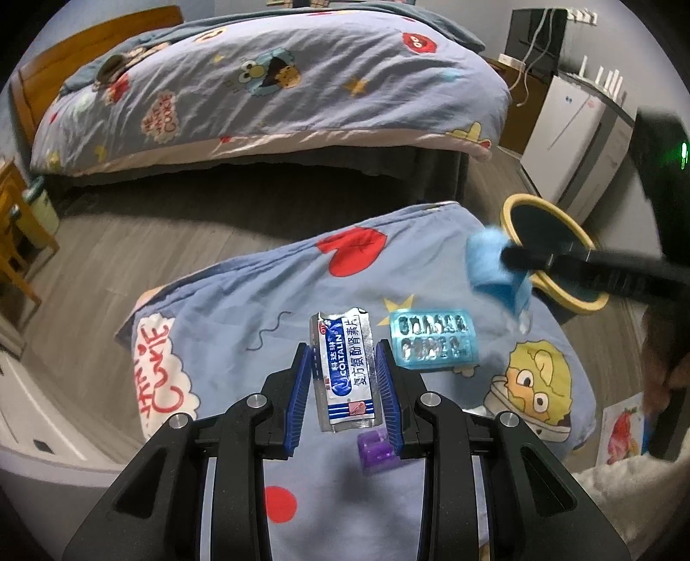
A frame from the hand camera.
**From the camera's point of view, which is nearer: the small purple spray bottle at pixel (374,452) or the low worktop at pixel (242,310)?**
small purple spray bottle

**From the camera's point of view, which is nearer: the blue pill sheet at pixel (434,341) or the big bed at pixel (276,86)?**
blue pill sheet

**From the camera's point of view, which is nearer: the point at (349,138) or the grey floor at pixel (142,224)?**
point at (349,138)

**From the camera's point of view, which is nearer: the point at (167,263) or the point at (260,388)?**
point at (260,388)

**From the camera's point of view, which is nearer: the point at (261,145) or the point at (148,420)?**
point at (148,420)

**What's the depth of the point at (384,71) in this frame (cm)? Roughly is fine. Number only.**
38

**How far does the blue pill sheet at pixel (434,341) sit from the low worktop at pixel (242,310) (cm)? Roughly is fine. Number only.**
21

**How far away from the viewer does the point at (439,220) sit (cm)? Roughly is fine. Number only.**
37

